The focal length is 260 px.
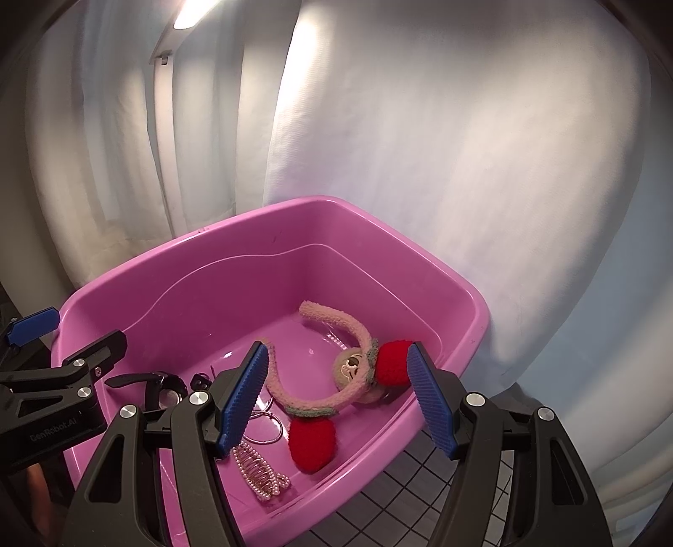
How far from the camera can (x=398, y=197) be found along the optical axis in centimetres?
28.5

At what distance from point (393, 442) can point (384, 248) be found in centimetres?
20.6

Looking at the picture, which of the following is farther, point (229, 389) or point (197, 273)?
point (197, 273)

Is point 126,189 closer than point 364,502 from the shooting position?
No

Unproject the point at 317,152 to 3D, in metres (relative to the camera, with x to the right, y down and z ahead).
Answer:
(-0.024, -0.149, 0.263)

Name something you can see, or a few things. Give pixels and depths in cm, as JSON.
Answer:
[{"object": "pink plastic tub", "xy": [471, 332], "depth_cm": 18.5}, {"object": "pearl hair clip", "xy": [259, 467], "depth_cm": 22.0}, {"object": "dark checked tabletop", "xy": [421, 497], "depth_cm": 22.9}]

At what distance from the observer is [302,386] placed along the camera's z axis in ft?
1.062

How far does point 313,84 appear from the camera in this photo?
19.7 centimetres

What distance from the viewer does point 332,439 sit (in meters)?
0.253

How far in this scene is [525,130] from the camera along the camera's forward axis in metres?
0.128

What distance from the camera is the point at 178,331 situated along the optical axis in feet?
0.865

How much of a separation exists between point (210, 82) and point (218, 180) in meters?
0.194

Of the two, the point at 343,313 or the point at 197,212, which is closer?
the point at 343,313

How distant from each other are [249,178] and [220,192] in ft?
0.310

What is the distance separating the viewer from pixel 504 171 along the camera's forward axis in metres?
0.162

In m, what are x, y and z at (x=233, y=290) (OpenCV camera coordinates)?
(-0.127, 0.006, 0.298)

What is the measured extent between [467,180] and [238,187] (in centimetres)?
36.6

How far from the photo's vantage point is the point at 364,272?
0.316 meters
